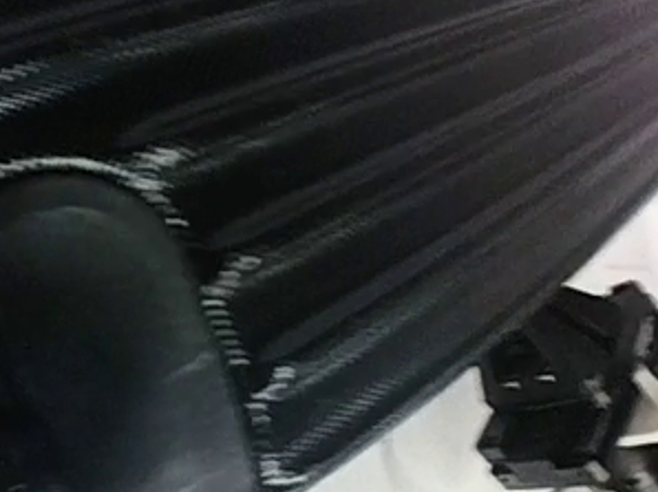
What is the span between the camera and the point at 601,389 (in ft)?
1.01

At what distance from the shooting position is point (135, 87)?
112 mm

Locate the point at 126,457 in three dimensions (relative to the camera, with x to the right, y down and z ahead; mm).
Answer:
(-30, 33, 109)

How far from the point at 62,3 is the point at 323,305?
0.215 feet

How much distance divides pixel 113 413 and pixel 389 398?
0.05m

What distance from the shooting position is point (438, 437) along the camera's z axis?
17.86 inches

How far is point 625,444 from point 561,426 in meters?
0.03

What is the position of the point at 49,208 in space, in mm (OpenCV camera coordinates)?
(-39, -5, 99)

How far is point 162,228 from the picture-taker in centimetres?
11.0

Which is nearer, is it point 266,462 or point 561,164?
point 266,462

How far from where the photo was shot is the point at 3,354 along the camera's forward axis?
101 millimetres

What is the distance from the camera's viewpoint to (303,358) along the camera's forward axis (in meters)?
0.12

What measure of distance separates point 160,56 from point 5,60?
26 mm

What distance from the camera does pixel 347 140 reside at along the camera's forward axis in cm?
13.8

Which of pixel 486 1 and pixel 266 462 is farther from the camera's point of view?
pixel 486 1

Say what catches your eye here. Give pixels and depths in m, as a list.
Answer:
- shell [266,25]: 0.130 m

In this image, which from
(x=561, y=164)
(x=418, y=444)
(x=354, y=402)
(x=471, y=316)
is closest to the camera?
(x=354, y=402)

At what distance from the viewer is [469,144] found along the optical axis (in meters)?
0.16
